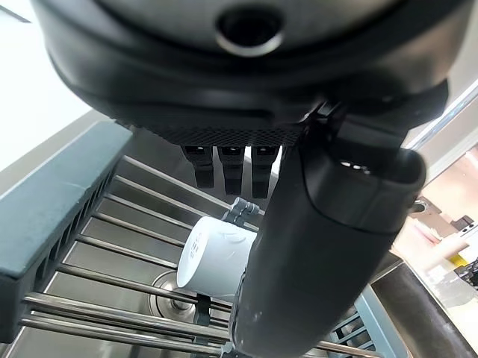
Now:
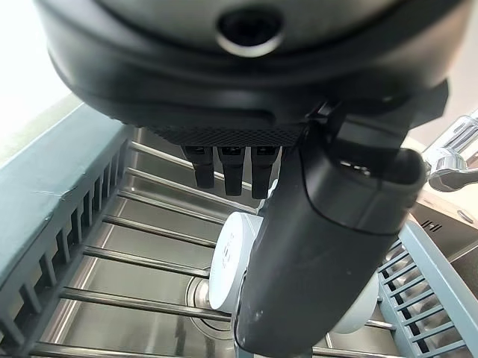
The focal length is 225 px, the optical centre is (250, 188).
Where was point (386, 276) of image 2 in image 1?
hidden
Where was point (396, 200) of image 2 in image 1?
on the gripper
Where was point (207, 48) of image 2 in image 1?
on the gripper
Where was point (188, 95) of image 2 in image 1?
on the gripper
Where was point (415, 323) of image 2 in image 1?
hidden
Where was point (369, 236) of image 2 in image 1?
on the gripper
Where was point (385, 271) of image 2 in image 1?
hidden
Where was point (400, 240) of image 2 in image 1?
hidden
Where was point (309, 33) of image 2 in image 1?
on the gripper
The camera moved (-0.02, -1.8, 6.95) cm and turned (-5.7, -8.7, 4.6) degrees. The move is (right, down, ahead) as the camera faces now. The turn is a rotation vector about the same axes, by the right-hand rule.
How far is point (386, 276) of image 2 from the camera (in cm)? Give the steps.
Same point in image 1: hidden, so can't triangulate
Depth ≈ 29.3 cm
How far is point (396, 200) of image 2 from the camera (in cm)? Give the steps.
Same point in image 1: it moves with the camera, so can't triangulate
Depth ≈ 5.7 cm
